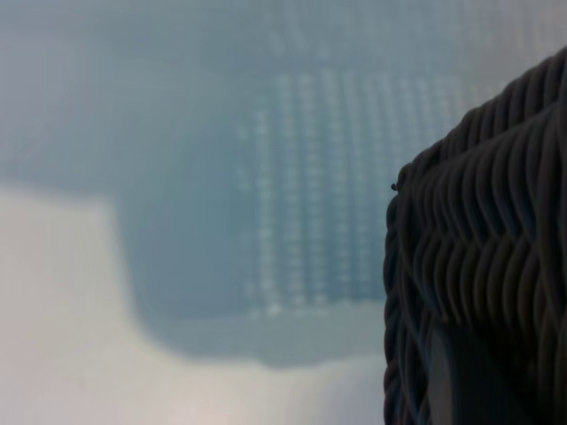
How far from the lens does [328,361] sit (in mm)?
173

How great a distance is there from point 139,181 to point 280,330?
0.235 ft

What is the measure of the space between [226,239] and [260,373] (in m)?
0.049

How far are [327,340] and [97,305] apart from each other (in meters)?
0.082

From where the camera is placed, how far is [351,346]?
0.580 feet

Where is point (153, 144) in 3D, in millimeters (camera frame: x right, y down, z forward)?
(-45, -19, 153)

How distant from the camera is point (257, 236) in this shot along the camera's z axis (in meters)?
0.164

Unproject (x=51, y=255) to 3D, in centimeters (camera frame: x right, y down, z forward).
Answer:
(-7.2, 1.7, 14.0)

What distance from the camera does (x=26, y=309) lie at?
0.449ft

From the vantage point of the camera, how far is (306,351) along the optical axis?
0.168m

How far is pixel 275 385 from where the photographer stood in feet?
0.539

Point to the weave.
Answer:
(496,222)

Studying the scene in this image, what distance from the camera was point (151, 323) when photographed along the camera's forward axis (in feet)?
0.490

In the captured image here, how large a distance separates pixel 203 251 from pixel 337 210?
0.054 meters

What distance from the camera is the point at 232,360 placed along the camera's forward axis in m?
0.158
